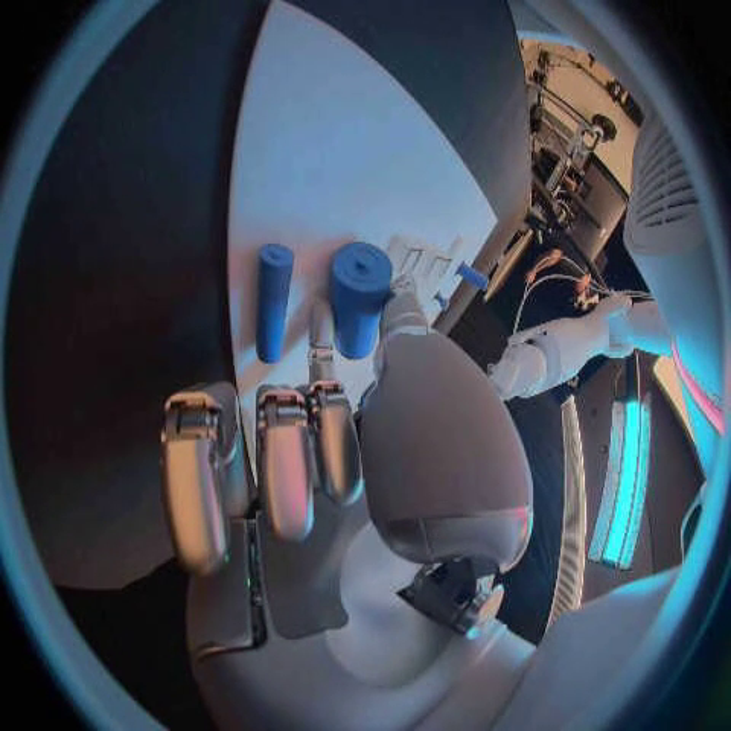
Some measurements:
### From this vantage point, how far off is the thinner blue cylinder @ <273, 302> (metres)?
Depth: 0.079 metres.

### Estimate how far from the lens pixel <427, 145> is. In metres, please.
0.095 metres or so.

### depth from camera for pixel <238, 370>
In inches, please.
Somewhere near 4.3 inches.

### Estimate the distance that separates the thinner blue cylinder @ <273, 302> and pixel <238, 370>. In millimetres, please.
approx 53 millimetres

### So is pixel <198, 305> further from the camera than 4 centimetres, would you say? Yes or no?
Yes.

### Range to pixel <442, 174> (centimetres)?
Roughly 12.0 centimetres.

